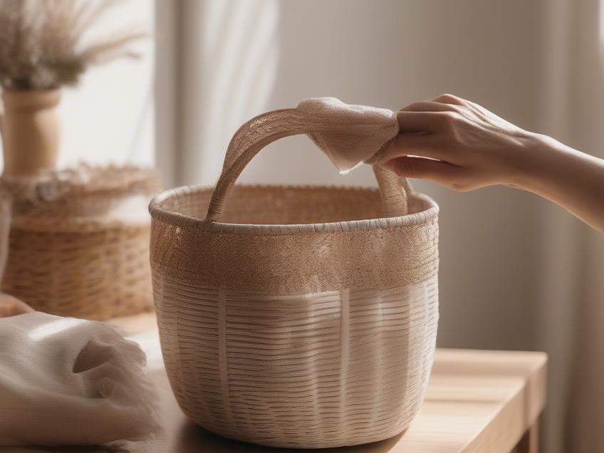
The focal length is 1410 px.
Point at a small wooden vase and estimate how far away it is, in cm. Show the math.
Position in the image: (29, 131)
Opposite edges: (27, 175), (32, 90)
Apparent size = √((32 - 27)² + (175 - 90)²) = 85 px
Real size ≈ 11.4 cm
Depth = focal length · real size / apparent size = 1410 · 11.4 / 85 = 189.1 cm
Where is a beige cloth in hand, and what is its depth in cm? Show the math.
Position in the image: (350, 130)
Opposite edges: (298, 109), (388, 142)
Apparent size = √((388 - 298)² + (142 - 109)²) = 96 px
Real size ≈ 9.3 cm
Depth = focal length · real size / apparent size = 1410 · 9.3 / 96 = 136.6 cm
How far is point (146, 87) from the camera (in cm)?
226.9
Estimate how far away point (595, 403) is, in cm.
208.6
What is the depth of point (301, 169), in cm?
235.4
